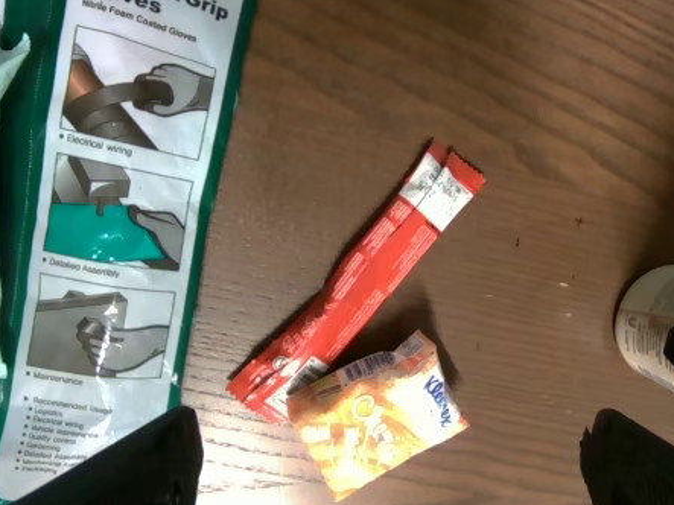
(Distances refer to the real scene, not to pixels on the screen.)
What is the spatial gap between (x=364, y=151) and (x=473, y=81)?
0.213ft

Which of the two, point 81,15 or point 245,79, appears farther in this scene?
point 245,79

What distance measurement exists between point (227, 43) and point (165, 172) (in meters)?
0.06

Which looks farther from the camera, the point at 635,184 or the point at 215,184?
the point at 635,184

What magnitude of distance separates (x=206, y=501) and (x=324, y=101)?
0.20m

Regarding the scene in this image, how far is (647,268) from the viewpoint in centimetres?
26.8

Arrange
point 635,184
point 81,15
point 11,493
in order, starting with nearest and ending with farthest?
point 81,15 → point 11,493 → point 635,184

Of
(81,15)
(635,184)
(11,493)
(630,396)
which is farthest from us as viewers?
(630,396)

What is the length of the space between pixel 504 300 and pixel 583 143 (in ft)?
0.31

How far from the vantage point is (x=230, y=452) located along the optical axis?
0.805 feet

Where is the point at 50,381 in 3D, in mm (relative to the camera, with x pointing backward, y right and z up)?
(-212, -115, -52)

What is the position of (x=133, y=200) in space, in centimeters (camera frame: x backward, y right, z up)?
(-20.6, -8.0, 2.1)

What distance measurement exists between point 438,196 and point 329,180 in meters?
0.05

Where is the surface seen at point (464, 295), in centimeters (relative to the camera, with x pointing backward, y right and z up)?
(-25.2, 6.7, -2.3)

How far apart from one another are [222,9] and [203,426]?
185 millimetres

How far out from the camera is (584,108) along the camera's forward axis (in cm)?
24.8

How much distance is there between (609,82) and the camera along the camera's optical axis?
248 mm

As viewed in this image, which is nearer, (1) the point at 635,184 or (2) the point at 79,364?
(2) the point at 79,364

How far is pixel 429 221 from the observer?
233 mm

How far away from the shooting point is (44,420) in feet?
0.70

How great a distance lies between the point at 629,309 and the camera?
259mm

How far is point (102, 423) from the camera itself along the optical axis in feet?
0.71

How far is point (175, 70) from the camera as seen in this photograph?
0.670 ft
